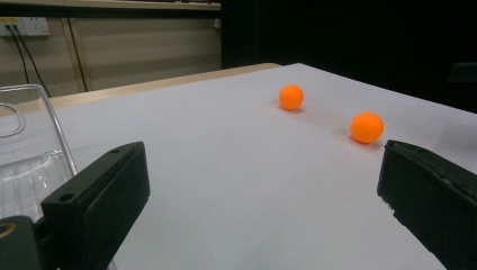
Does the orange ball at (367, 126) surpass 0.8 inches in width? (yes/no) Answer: Yes.
